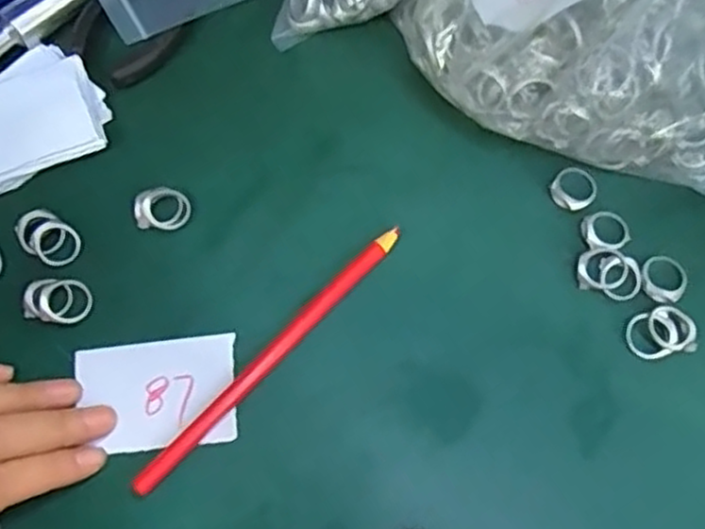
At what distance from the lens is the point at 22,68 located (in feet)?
1.292

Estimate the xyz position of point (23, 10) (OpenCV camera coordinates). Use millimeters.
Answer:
(-179, -138, 392)

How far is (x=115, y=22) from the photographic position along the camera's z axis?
39.1 cm

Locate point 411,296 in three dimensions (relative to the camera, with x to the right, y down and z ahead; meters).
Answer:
(0.029, 0.016, 0.352)

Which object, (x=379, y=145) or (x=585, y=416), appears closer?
(x=585, y=416)

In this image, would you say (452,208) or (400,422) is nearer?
(400,422)

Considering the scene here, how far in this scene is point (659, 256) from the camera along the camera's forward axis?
357 millimetres

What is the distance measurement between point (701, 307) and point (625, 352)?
0.145 ft

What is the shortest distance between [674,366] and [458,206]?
129mm

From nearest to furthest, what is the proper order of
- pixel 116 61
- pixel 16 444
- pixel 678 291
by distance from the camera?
1. pixel 16 444
2. pixel 678 291
3. pixel 116 61

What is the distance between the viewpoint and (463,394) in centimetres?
33.8

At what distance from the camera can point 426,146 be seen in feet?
1.239

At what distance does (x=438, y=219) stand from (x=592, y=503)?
0.500 ft

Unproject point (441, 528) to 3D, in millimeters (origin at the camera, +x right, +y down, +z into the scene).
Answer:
(40, 118, 319)

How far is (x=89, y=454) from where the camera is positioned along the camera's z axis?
0.327m

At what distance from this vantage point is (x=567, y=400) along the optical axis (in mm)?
338

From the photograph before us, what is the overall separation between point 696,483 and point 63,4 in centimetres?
40.6

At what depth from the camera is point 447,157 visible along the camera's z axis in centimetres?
37.8

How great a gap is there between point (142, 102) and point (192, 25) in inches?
2.02

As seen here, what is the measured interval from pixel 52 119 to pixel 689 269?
33.6cm

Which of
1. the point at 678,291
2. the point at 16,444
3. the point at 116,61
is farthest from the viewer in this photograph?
the point at 116,61

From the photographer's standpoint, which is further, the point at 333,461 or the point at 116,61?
the point at 116,61

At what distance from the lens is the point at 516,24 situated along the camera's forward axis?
31.9 centimetres
